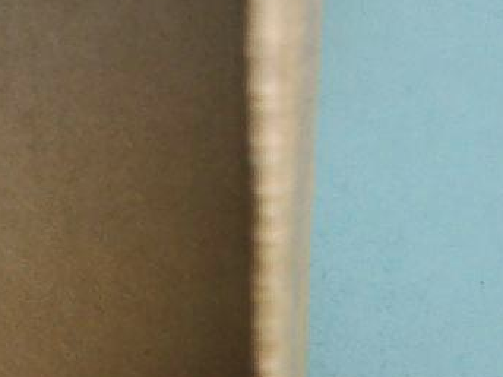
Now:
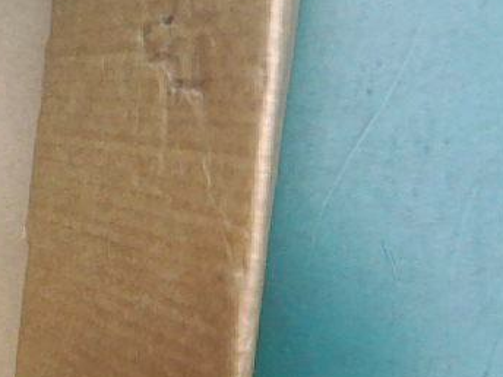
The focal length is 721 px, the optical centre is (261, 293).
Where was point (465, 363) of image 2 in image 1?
out of view
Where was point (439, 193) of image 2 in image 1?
out of view
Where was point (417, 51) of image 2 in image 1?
out of view
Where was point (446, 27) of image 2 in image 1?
out of view
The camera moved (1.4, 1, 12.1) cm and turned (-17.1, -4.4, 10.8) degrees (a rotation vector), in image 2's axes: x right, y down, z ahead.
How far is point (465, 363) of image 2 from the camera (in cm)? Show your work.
Match in image 1: out of view, so can't triangulate
Estimated depth ≈ 24.4 cm
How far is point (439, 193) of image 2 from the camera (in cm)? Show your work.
Match in image 1: out of view, so can't triangulate
Estimated depth ≈ 24.2 cm
